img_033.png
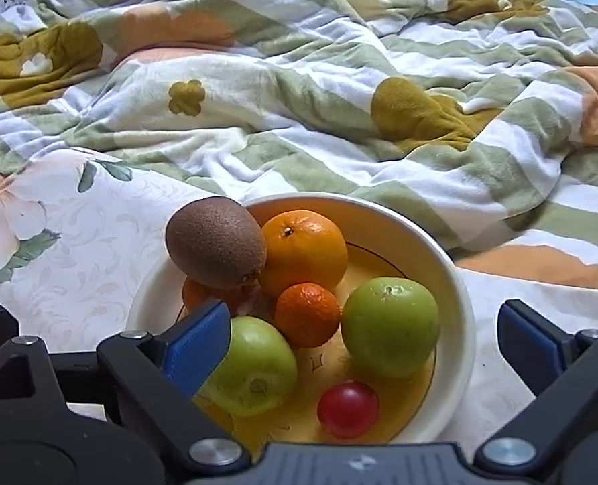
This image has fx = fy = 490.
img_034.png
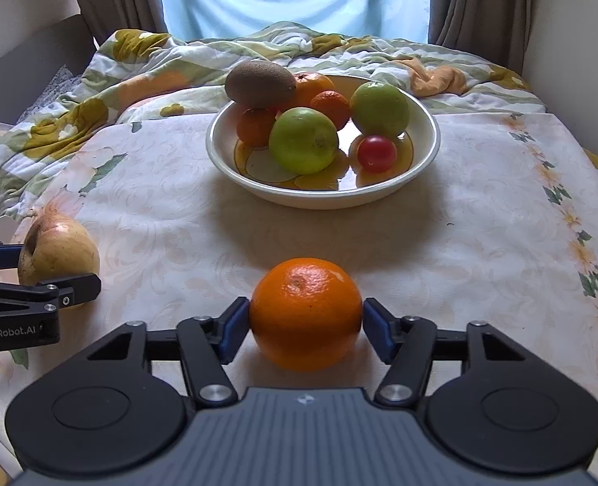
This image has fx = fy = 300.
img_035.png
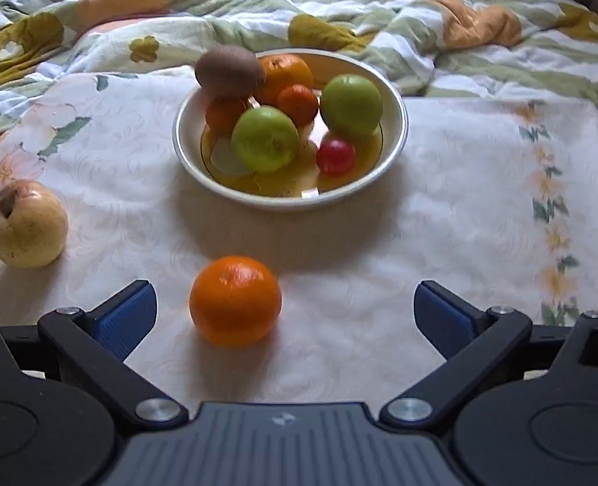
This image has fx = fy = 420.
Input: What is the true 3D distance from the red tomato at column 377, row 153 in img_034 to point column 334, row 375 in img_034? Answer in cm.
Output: 15.5
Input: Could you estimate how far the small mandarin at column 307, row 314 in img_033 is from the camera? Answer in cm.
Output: 25.8
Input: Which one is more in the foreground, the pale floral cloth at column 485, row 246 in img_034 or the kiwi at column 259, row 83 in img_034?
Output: pale floral cloth
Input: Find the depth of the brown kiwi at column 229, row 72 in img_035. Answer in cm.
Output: 31.9
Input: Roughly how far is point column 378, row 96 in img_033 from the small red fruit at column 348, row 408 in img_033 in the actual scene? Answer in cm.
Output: 51.8
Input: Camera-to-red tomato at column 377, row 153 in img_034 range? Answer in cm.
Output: 21.5
